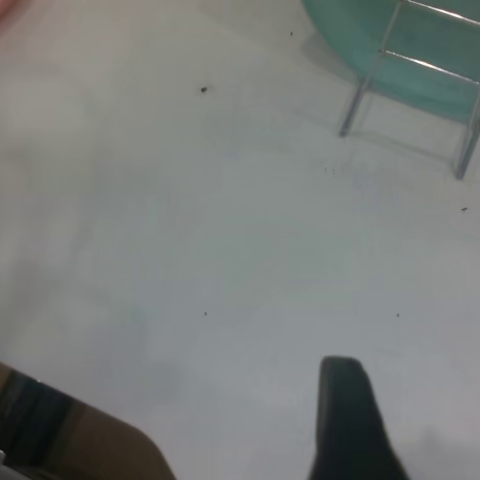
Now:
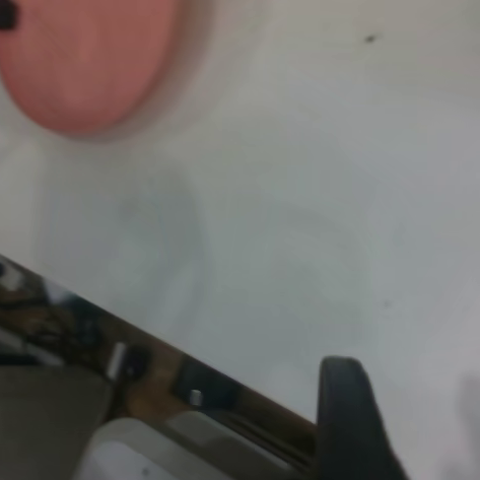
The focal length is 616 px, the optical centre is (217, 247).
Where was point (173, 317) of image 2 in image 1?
[0, 328]
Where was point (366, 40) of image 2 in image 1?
[202, 89]
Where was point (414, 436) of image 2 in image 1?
[226, 434]
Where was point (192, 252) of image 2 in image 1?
[26, 264]
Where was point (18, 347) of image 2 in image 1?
out of view
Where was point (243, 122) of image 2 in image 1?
[86, 147]
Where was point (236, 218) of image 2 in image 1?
[74, 234]
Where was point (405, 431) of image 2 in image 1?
[219, 430]
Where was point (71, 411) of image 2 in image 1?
out of view
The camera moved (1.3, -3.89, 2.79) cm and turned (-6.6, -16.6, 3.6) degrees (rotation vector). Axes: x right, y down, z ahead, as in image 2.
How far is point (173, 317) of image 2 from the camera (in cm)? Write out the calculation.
Match in image 1: (0, 328)
Lens distortion: small
Without the rotation = (0, 328) rotated by (6.6, 16.6, -3.6) degrees = (191, 261)
Shift in y = 261 − 317 = -56 px
Pixels from centre = 261 − 247 = 14 px
Depth = (focal length × move down − pixels from centre × move ahead) / shift = (616 × (-3.89) − 14 × 2.79) / (-56) = (-2396.24 − 39.06) / (-56) = -2435.3 / (-56) = 43.5 cm
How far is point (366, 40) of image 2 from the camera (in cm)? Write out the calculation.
Match in image 1: (202, 89)
Lens distortion: small
Without the rotation = (202, 89) rotated by (6.6, 16.6, -3.6) degrees = (374, -1)
Shift in y = -1 − 40 = -41 px
Pixels from centre = -1 − 247 = -248 px
Depth = (focal length × move down − pixels from centre × move ahead) / shift = (616 × (-3.89) − (-248) × 2.79) / (-41) = (-2396.24 − (-691.92)) / (-41) = -1704.32 / (-41) = 41.6 cm
